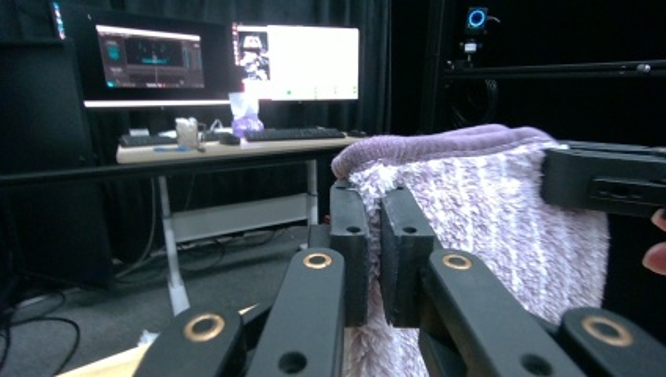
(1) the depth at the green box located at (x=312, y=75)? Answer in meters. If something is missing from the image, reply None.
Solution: None
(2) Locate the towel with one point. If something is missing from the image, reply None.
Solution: (x=486, y=219)
